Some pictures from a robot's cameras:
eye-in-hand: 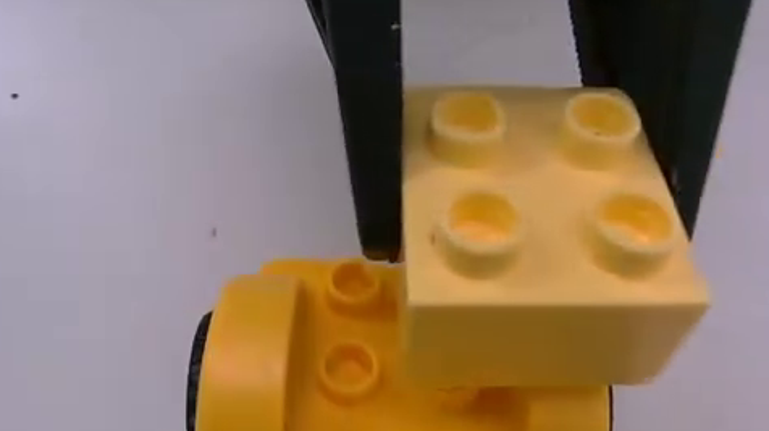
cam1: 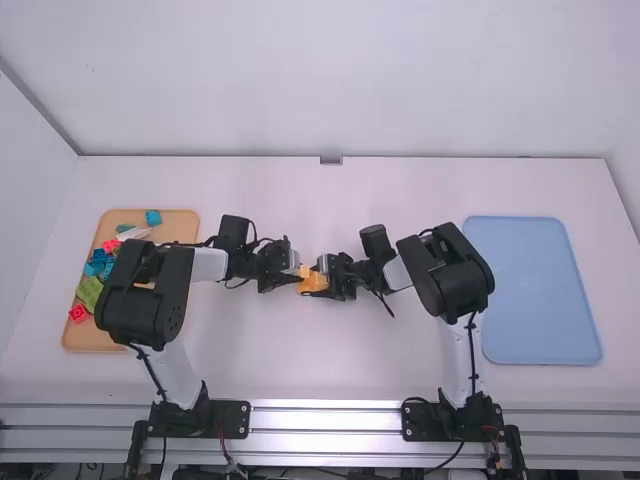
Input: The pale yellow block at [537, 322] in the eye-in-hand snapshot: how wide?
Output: 1.3 inches
